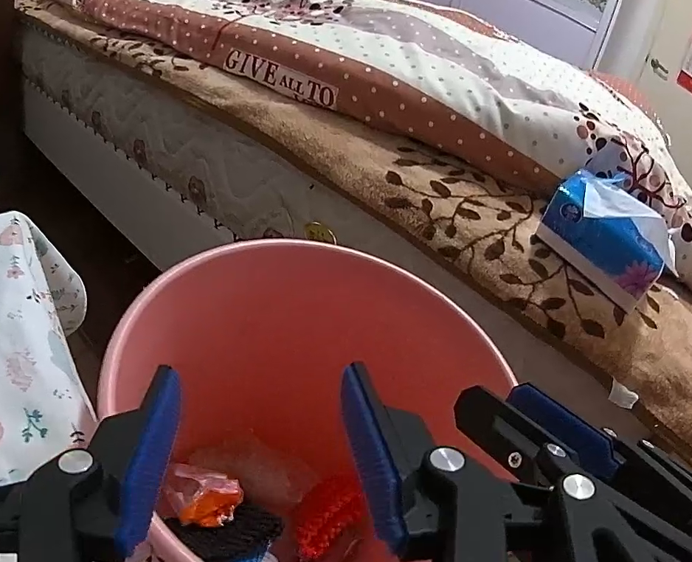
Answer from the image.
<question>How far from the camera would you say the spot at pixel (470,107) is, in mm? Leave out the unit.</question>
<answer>482</answer>
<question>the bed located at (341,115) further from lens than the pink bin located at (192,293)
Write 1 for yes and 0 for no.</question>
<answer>1</answer>
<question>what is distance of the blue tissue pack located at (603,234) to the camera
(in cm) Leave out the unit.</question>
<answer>38.9</answer>
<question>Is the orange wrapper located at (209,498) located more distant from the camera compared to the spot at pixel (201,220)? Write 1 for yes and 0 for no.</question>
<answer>0</answer>
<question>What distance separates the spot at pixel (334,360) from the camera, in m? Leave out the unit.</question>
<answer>0.322</answer>
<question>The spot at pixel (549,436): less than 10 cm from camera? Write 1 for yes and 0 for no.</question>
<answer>0</answer>
